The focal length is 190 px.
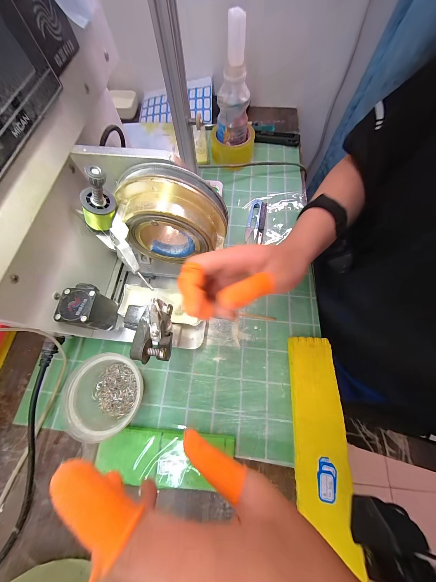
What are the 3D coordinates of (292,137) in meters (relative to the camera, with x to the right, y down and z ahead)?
(0.179, -0.370, 0.457)

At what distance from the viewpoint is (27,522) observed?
0.24 metres

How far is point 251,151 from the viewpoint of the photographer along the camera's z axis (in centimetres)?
41.8

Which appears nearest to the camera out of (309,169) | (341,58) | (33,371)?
(33,371)

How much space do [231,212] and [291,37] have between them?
339mm

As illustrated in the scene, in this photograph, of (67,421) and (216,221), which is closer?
(216,221)

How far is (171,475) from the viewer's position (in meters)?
0.24

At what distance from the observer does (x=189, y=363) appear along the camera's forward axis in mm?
302

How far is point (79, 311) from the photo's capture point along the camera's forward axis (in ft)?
0.73

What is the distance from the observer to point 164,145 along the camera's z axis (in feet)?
1.48

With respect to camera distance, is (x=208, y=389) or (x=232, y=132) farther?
(x=232, y=132)

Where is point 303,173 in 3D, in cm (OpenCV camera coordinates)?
(20.0, -27.4, 44.3)

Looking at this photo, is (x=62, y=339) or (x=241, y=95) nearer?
(x=62, y=339)

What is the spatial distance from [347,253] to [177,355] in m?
0.30

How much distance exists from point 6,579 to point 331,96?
3.546 ft

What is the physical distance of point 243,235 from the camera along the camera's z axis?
38.5cm

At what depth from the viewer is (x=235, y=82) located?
12.91 inches

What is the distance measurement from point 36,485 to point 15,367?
0.17 m

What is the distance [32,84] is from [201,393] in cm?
36.5

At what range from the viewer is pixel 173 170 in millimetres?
167

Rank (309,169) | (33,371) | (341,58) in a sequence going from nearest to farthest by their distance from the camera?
1. (33,371)
2. (341,58)
3. (309,169)

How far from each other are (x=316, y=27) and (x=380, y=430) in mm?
745

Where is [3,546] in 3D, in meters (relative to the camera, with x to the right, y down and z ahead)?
(-0.258, 0.308, 0.229)
